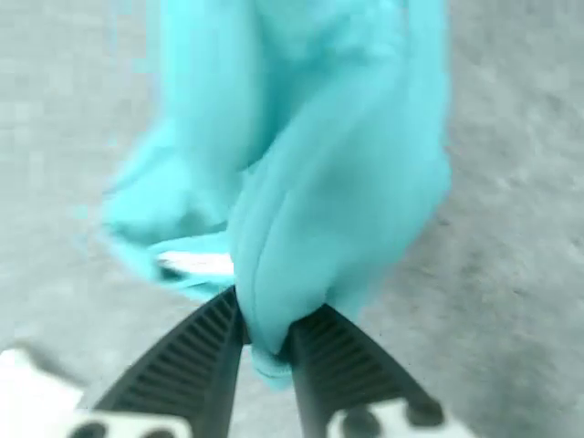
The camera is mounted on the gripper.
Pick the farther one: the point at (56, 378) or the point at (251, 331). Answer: The point at (56, 378).
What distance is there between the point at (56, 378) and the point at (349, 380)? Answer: 27.5 cm.
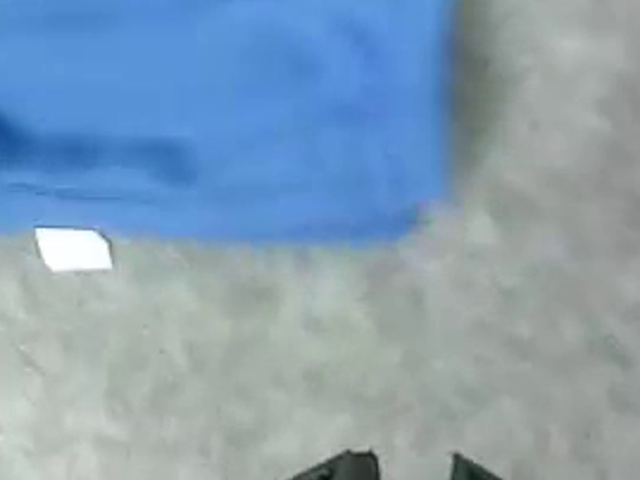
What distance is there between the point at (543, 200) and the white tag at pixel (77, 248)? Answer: 10.7 cm.
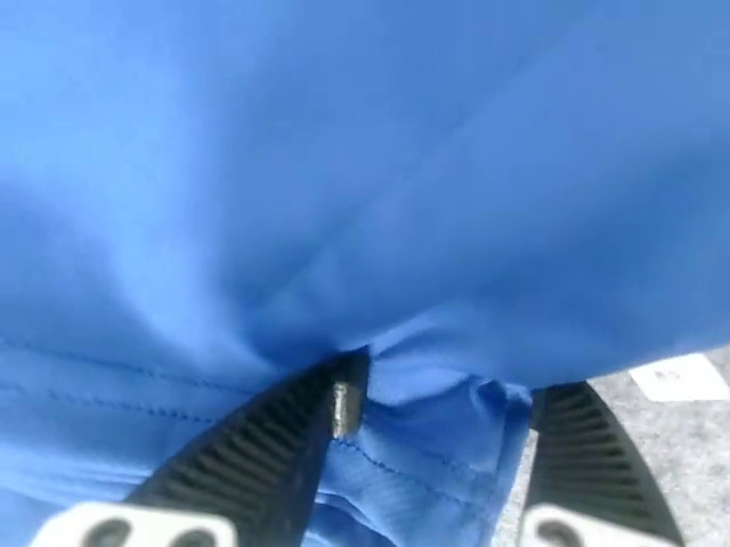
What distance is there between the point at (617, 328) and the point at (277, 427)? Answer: 7.1 cm.
